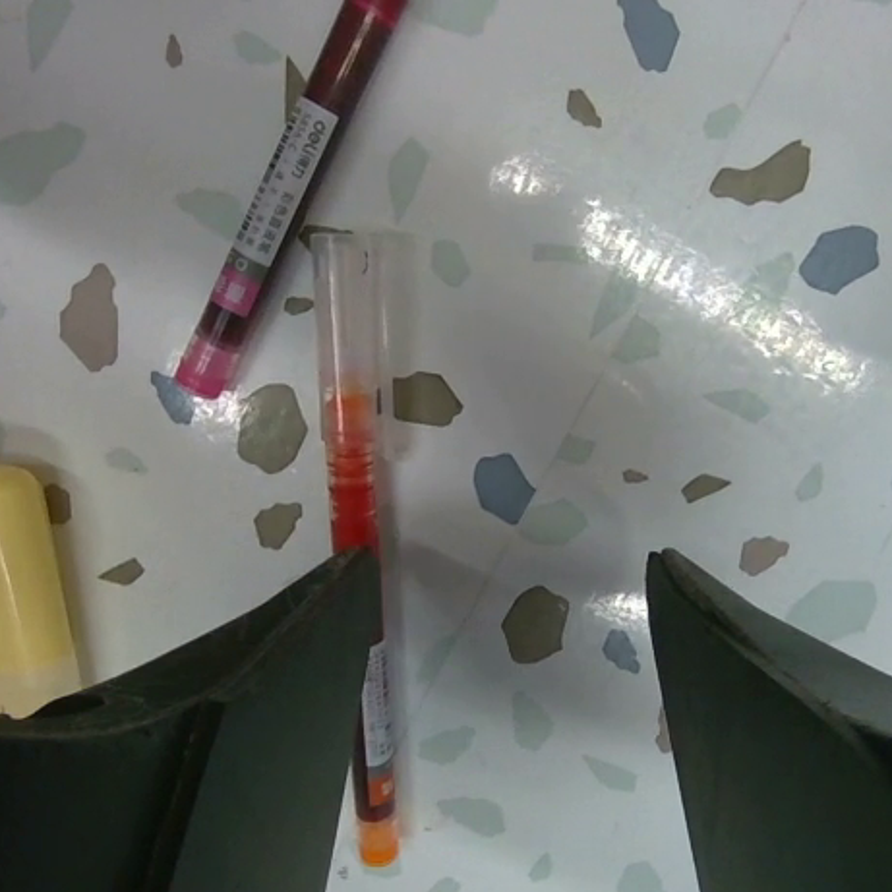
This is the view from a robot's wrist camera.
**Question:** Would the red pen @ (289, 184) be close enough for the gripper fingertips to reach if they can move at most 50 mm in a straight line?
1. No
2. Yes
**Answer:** 1. No

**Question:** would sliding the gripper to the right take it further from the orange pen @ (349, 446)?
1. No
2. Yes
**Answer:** 2. Yes

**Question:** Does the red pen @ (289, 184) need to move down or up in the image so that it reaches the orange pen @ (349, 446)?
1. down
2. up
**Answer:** 1. down

